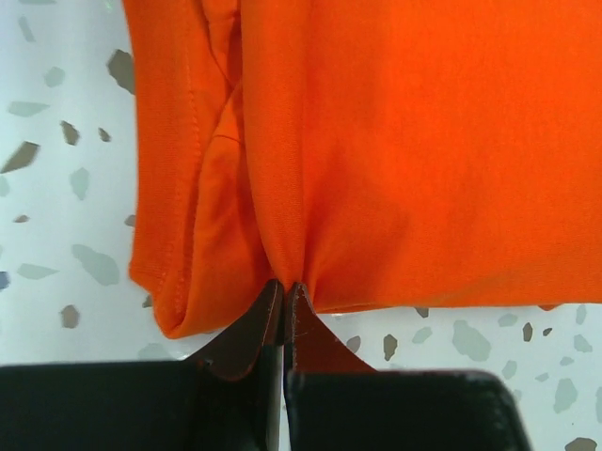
If I'm looking through this camera, how far away is the cloth located at (376, 141)? In centimetres, please. The camera is 16.7cm from the cloth located at (376, 141).
Please estimate how far the spot at pixel (231, 16) lies from the cloth located at (376, 141). In centimetres, please. About 8.2cm.
Would you say the spot at pixel (231, 16) lies more than 32cm from where the camera is? Write 1 for yes and 0 for no. 0
Could you tell me how far apart the spot at pixel (229, 360) and the spot at pixel (302, 262) really are? In centimetres, please. approx 8.0cm
How much distance lies between the spot at pixel (298, 88) and the spot at pixel (376, 126), point to point? In centimetres, please. Somewhere around 3.9cm.
Depth order question: does the spot at pixel (298, 88) come after the spot at pixel (519, 342) going away from the camera? Write 1 for yes and 0 for no. 0
If I'm looking through this camera, how far away is the spot at pixel (302, 262)? In centimetres, please. About 15.2cm.
Do you think the spot at pixel (376, 126) or the spot at pixel (229, 360) is closer to the camera? The spot at pixel (229, 360) is in front.
